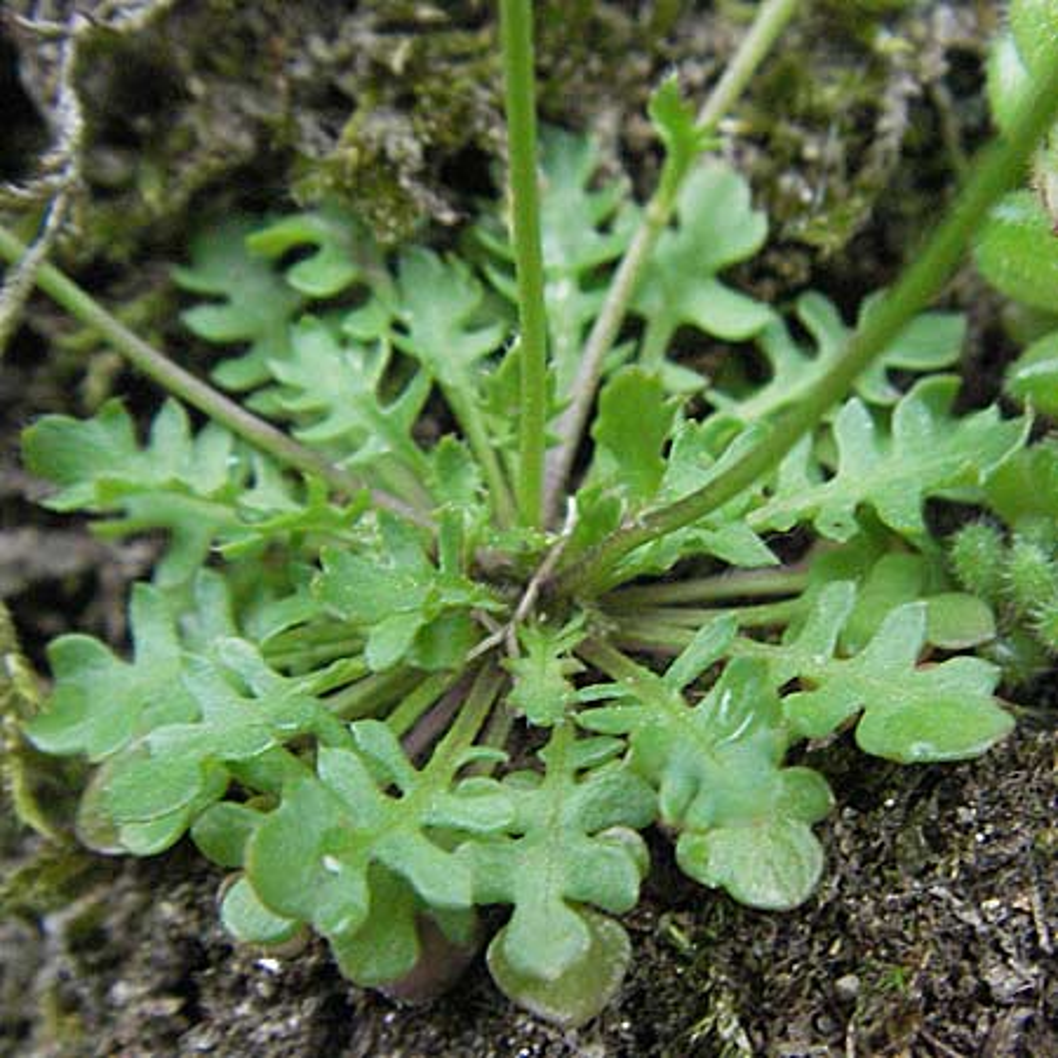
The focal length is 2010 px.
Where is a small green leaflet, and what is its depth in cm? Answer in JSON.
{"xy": [722, 772], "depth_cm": 9.6}
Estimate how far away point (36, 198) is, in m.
0.122
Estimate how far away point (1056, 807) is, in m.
0.103
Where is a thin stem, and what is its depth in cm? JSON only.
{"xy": [715, 588], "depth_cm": 11.6}
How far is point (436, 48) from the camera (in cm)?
13.2
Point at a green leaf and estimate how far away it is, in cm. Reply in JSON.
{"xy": [892, 464], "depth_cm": 11.3}
